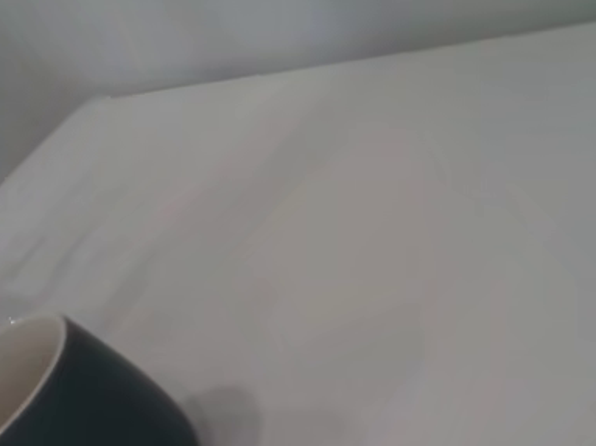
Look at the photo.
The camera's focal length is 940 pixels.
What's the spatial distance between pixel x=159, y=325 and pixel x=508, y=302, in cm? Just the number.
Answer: 20.9
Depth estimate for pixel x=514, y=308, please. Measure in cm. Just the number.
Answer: 36.3
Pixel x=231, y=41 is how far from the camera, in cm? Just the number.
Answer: 68.9
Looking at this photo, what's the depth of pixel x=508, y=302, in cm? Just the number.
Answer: 36.8
